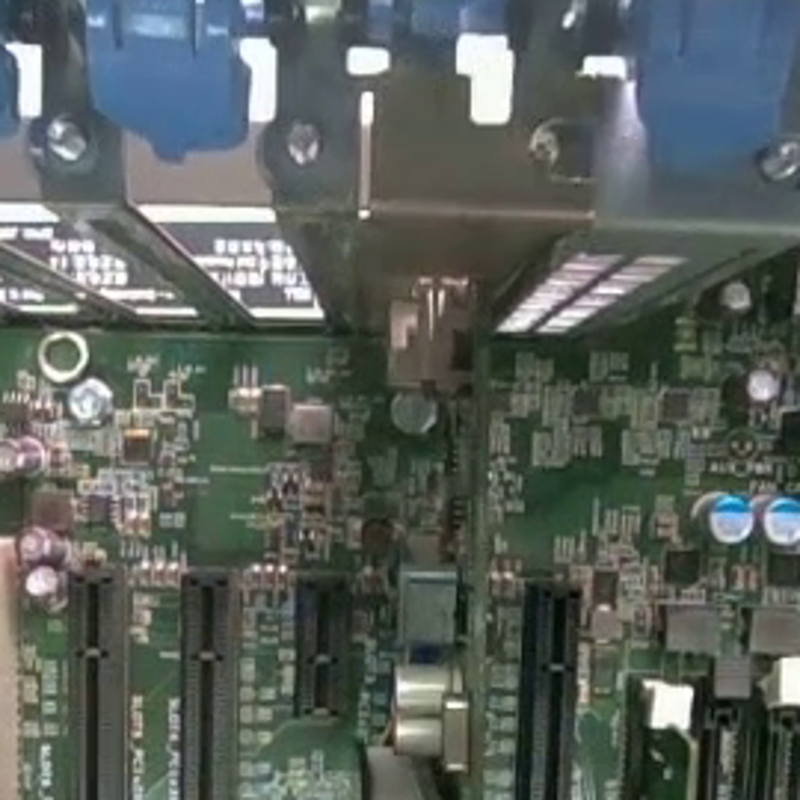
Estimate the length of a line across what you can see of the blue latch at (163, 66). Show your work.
Real span ~ 1.1 cm
Edge pixels: (90, 66), (241, 66)
Apparent span = 241 - 90 = 151 px
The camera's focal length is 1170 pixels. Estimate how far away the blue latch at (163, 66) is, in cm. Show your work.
Distance from the camera = focal length * real span / apparent span = 1170 * 1.1 / 151 = 8.5 cm
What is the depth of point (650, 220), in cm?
10.1
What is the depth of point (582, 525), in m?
0.211
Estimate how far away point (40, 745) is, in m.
0.215
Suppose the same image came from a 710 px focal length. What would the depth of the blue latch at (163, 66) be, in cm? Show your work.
Distance from the camera = focal length * real span / apparent span = 710 * 1.1 / 151 = 5.2 cm
